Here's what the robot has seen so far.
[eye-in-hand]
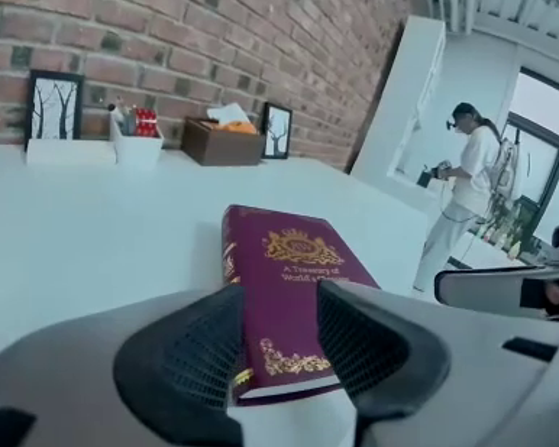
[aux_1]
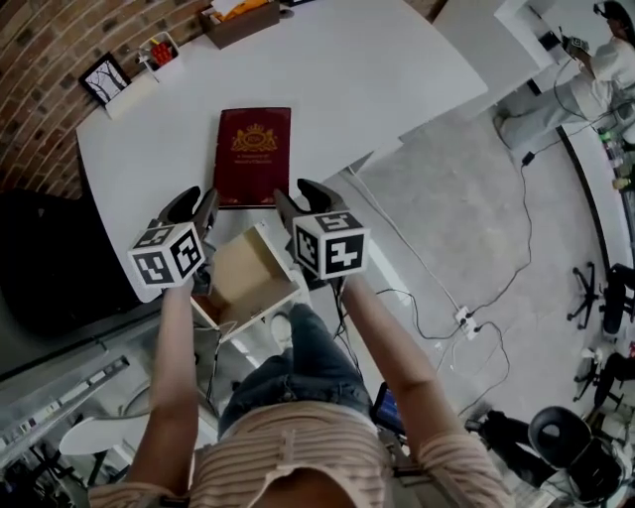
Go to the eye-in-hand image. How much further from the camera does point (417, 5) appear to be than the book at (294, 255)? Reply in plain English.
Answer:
The range offset of point (417, 5) beyond the book at (294, 255) is 786mm.
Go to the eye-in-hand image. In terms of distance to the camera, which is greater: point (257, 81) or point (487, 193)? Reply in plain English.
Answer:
Comparing how far point (257, 81) and point (487, 193) are from the camera, the farther is point (487, 193).
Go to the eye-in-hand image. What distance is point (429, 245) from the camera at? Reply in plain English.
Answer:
Along the camera's viewing axis, point (429, 245) is 1322mm out.
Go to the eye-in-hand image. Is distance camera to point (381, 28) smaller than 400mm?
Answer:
no
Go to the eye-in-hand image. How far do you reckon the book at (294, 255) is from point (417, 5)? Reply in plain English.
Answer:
The vector from the book at (294, 255) to point (417, 5) has a length of 2211mm.
